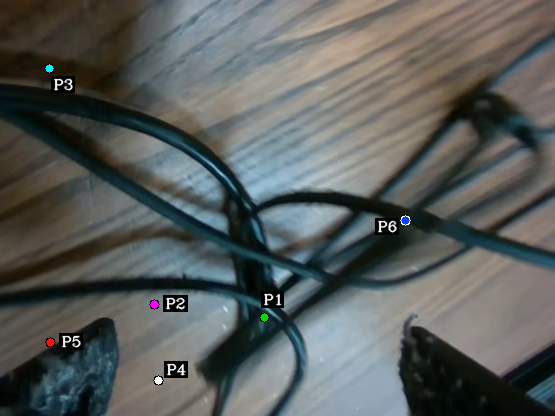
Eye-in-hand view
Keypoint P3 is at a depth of eight centimetres.
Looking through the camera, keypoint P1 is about sixteen centimetres away.
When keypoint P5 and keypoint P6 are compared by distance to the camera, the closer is keypoint P5.
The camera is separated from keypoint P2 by thirteen centimetres.
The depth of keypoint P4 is sixteen centimetres.
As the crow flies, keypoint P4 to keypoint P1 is five centimetres.
